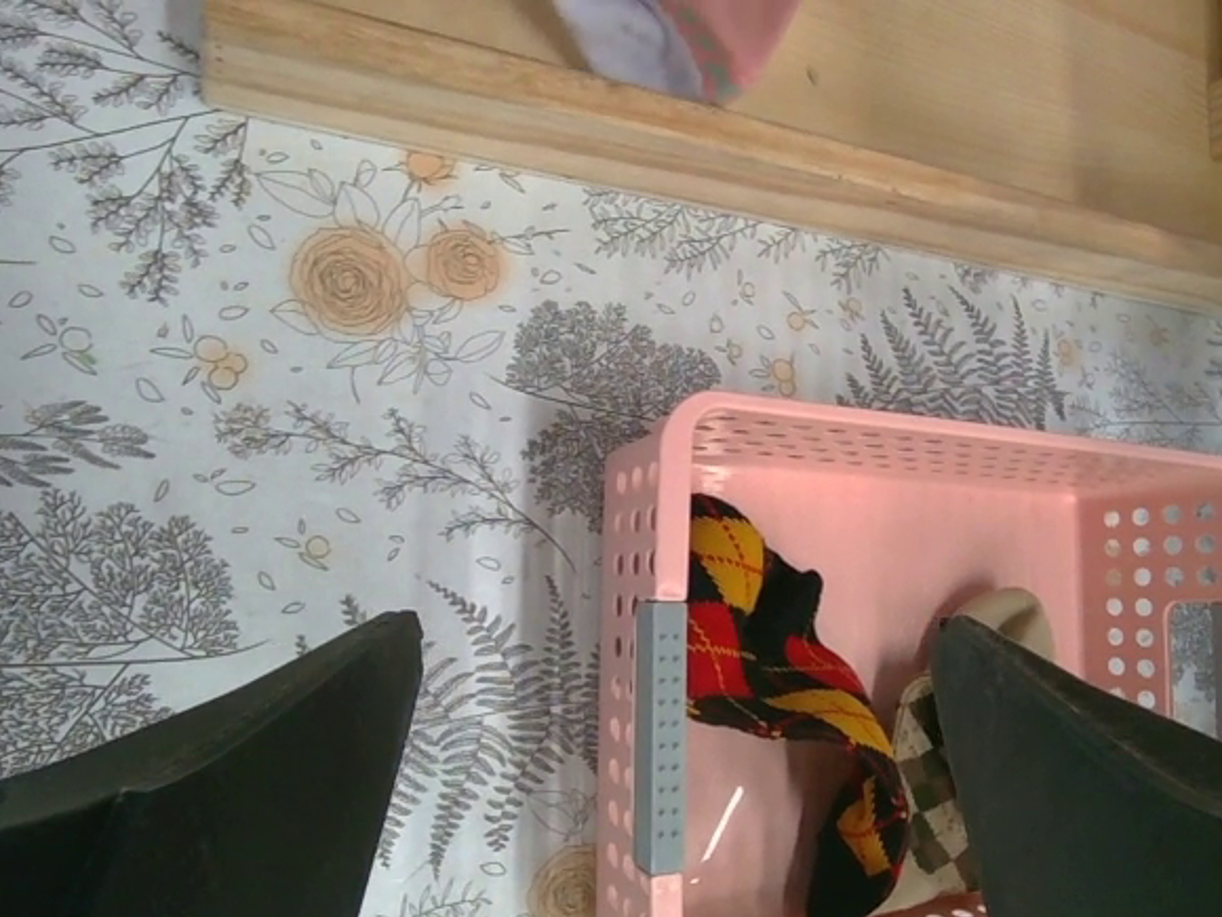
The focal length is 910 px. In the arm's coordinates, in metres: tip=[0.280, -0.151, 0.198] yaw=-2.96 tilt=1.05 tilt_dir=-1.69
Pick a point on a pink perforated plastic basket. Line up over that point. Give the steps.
Pink perforated plastic basket: pixel (938, 511)
Spot straight below the gripper: (431, 619)
Gap right in the image ~ 0.232 m
Gap up in the image ~ 0.051 m
Image right, in the arm's axes = (cos(yaw), sin(yaw)) = (cos(-2.96), sin(-2.96)) = (-0.984, -0.181)
Image up, in the arm's axes = (-sin(yaw), cos(yaw)) = (0.181, -0.984)
Move = gap right * image right + gap up * image up = 0.232 * (-0.984, -0.181) + 0.051 * (0.181, -0.984) = (-0.219, -0.092) m
Goal = tip + move = (0.280, -0.151) + (-0.219, -0.092) = (0.061, -0.243) m
Length of the move = sqrt((-0.219)**2 + (-0.092)**2) = 0.238 m
Lined up before the move (within 0.02 m)? 0.238 >= 0.02, so no
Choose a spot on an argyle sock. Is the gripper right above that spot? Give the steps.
Argyle sock: pixel (770, 684)
Spot straight below the gripper: (431, 619)
Gap right in the image ~ 0.116 m
Gap up in the image ~ -0.023 m
Image right, in the arm's axes = (cos(yaw), sin(yaw)) = (cos(-2.96), sin(-2.96)) = (-0.984, -0.181)
Image up, in the arm's axes = (-sin(yaw), cos(yaw)) = (0.181, -0.984)
Move = gap right * image right + gap up * image up = 0.116 * (-0.984, -0.181) + (-0.023) * (0.181, -0.984) = (-0.118, 0.002) m
Goal = tip + move = (0.280, -0.151) + (-0.118, 0.002) = (0.162, -0.149) m
Length of the move = sqrt((-0.118)**2 + 0.002**2) = 0.118 m
Lined up (within 0.02 m)? 0.118 >= 0.02, so no
